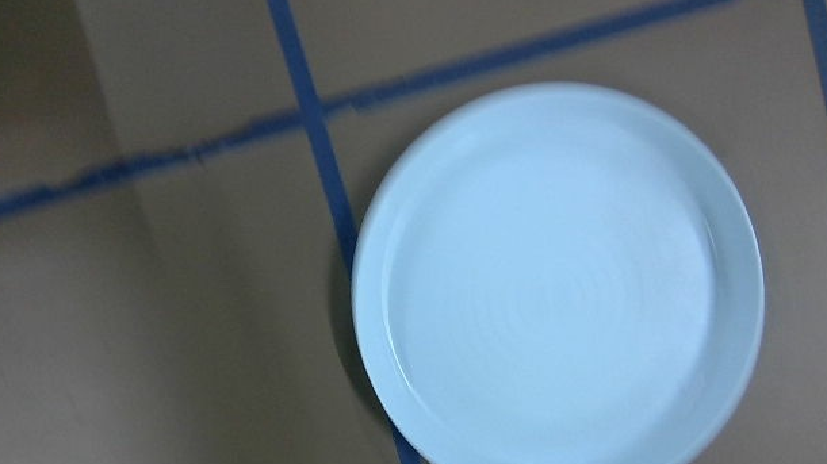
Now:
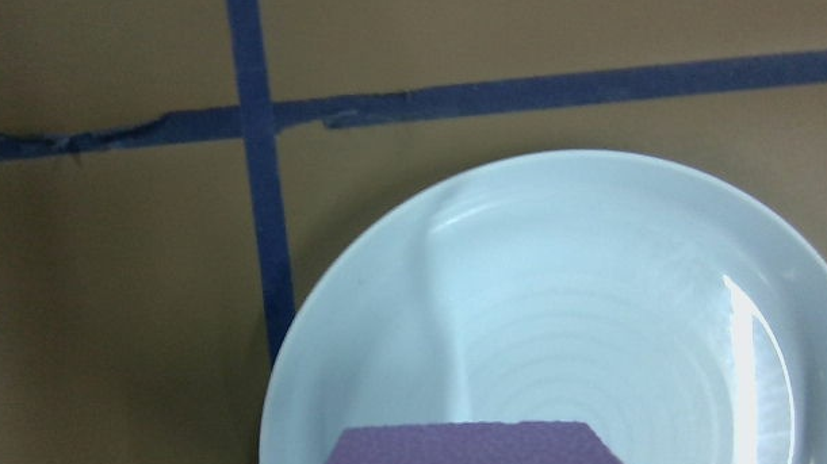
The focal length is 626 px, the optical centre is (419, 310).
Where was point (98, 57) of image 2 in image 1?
[202, 90]
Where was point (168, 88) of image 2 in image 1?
[250, 102]
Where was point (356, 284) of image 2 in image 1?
[393, 204]
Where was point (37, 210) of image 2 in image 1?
[177, 197]
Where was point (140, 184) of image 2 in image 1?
[241, 168]
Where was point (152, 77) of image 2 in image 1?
[238, 97]
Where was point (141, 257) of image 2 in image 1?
[249, 215]
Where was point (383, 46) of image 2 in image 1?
[383, 49]
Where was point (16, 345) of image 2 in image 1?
[176, 289]
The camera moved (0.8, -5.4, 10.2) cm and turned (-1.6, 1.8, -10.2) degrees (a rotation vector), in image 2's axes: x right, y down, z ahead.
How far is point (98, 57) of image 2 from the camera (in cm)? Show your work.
Same point in image 1: (202, 90)
Lens distortion: small
Without the rotation = (202, 90) rotated by (1.6, -1.8, 10.2) degrees = (222, 30)
Disparity in x = 222 - 98 = 124 px
Pixels from centre = 222 - 419 = -197 px
Depth = (focal length * move right - pixels from centre * move ahead) / disparity = (626 * 0.8 - (-197) * 10.2) / 124 = (500.8 - (-2009.4)) / 124 = 2510.2 / 124 = 20.2 cm
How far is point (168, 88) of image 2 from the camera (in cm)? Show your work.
Same point in image 1: (250, 102)
Lens distortion: small
Without the rotation = (250, 102) rotated by (1.6, -1.8, 10.2) degrees = (269, 52)
Disparity in x = 269 - 168 = 101 px
Pixels from centre = 269 - 419 = -150 px
Depth = (focal length * move right - pixels from centre * move ahead) / disparity = (626 * 0.8 - (-150) * 10.2) / 101 = (500.8 - (-1530)) / 101 = 2030.8 / 101 = 20.1 cm
